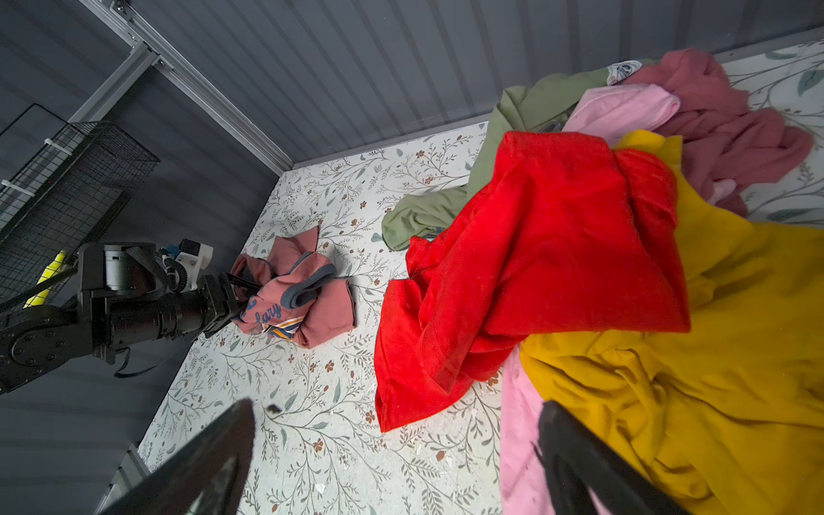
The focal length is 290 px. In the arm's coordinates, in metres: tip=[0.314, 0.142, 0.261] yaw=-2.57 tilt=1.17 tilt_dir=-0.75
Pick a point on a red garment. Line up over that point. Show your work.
Red garment: at (556, 252)
Going straight down, the gripper lands at: (527, 454)
Gap right in the image ≈ 0.070 m
Gap up in the image ≈ 0.102 m
Image right, in the arm's axes = (cos(yaw), sin(yaw)) = (cos(-2.57), sin(-2.57)) = (-0.841, -0.541)
Image up, in the arm's axes = (-sin(yaw), cos(yaw)) = (0.541, -0.841)
Move = gap right × image right + gap up × image up = 0.070 × (-0.841, -0.541) + 0.102 × (0.541, -0.841) = (-0.004, -0.124) m
Target = tip + move = (0.314, 0.142) + (-0.004, -0.124) = (0.310, 0.018) m
Distance to move = √((-0.004)² + (-0.124)²) = 0.124 m
Lined up already (within 0.02 m)? 0.124 ≥ 0.02, so no
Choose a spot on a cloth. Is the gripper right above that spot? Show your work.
Cloth: at (616, 110)
Going straight down, the gripper lands at: (527, 454)
Gap right in the image ≈ 0.172 m
Gap up in the image ≈ 0.263 m
Image right, in the arm's axes = (cos(yaw), sin(yaw)) = (cos(-2.57), sin(-2.57)) = (-0.841, -0.541)
Image up, in the arm's axes = (-sin(yaw), cos(yaw)) = (0.541, -0.841)
Move = gap right × image right + gap up × image up = 0.172 × (-0.841, -0.541) + 0.263 × (0.541, -0.841) = (-0.002, -0.314) m
Target = tip + move = (0.314, 0.142) + (-0.002, -0.314) = (0.312, -0.172) m
Distance to move = √((-0.002)² + (-0.314)²) = 0.314 m
Lined up (within 0.02 m)? 0.314 ≥ 0.02, so no
